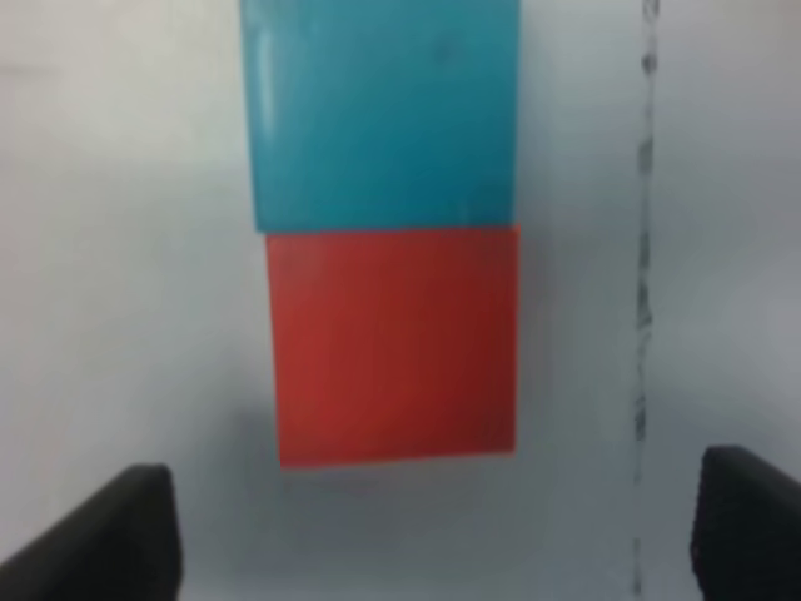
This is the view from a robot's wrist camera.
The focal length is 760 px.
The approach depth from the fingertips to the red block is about 1.5 cm.
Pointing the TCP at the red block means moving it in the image up.
